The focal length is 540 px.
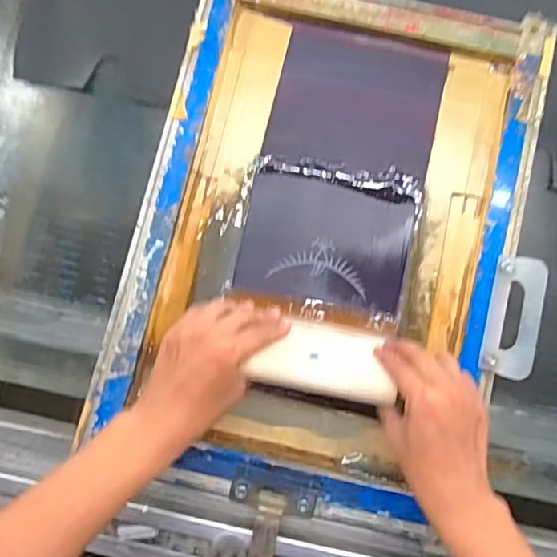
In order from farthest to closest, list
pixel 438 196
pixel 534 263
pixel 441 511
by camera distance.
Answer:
pixel 438 196 > pixel 534 263 > pixel 441 511

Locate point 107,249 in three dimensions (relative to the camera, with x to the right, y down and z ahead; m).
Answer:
(-0.181, -0.035, 0.610)

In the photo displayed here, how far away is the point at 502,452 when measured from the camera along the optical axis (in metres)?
0.578

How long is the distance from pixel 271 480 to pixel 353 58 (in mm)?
455

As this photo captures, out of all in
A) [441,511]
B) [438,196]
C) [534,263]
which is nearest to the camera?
[441,511]

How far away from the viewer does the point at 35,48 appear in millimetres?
620

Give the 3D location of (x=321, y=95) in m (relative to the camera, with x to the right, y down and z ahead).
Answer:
(0.049, -0.209, 0.593)

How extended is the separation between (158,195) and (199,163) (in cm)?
5.8

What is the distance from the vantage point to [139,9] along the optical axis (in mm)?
602

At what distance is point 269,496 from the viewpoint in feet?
1.872

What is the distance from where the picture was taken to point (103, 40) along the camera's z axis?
60.4 cm

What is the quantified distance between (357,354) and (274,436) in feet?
0.461

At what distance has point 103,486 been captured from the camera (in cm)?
42.5

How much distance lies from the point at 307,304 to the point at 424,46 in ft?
1.048

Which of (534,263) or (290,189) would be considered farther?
(290,189)

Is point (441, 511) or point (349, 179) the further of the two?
point (349, 179)

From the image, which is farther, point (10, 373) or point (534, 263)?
point (10, 373)

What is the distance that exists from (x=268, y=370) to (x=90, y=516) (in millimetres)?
163

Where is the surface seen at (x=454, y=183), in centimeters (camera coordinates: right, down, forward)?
(19.5, -10.5, 57.6)

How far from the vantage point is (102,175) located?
61.3 centimetres

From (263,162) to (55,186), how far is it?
23.7cm

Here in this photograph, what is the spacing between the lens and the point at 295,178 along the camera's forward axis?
596mm

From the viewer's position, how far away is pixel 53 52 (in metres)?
0.616
